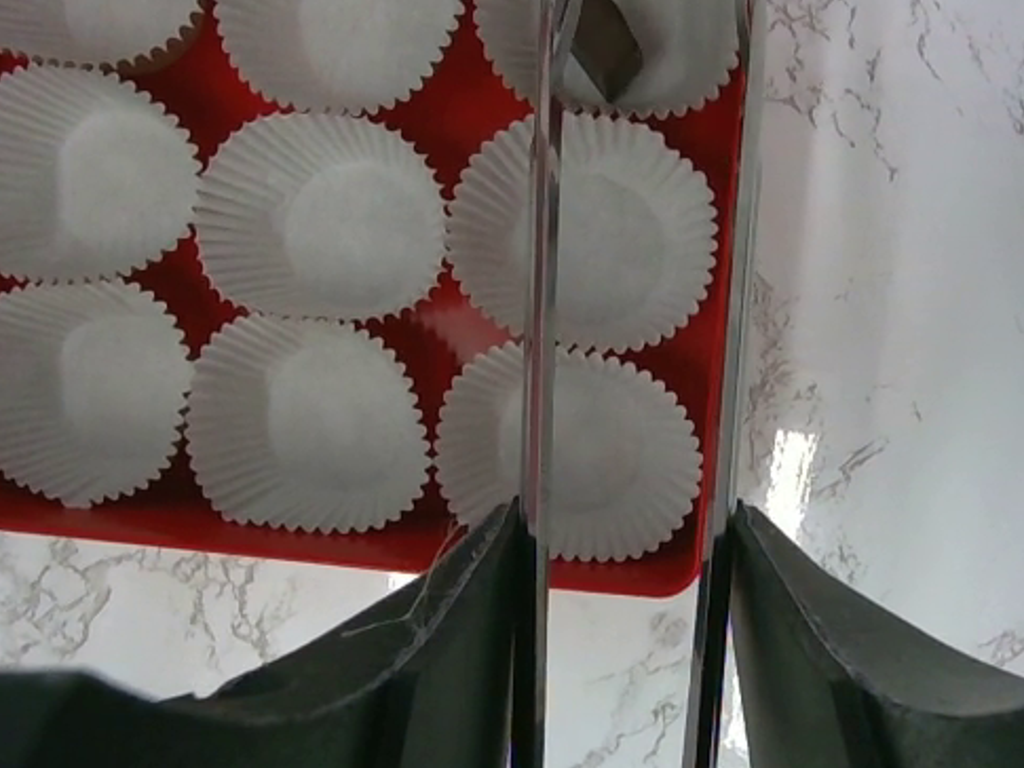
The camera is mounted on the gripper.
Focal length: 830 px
The real width of the dark brown chocolate is roughly 0.024 metres.
The depth of the dark brown chocolate is 0.237 metres.
